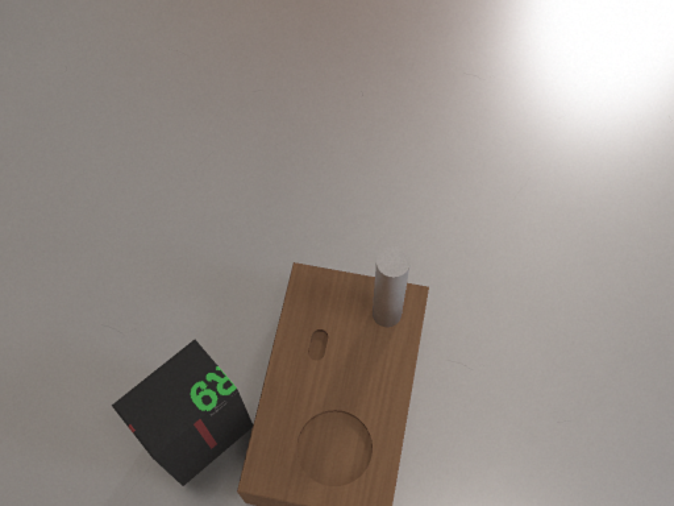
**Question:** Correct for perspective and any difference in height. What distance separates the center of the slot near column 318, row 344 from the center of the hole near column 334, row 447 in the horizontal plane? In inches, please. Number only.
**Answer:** 2

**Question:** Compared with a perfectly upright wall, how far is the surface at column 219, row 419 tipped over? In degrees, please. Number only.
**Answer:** 0

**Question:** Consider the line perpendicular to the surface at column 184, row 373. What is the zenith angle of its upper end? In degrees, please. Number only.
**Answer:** 0

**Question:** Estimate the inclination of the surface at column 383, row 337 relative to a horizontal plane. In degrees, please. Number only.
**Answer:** 0

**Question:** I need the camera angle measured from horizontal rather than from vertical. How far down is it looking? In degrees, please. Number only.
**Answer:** 65

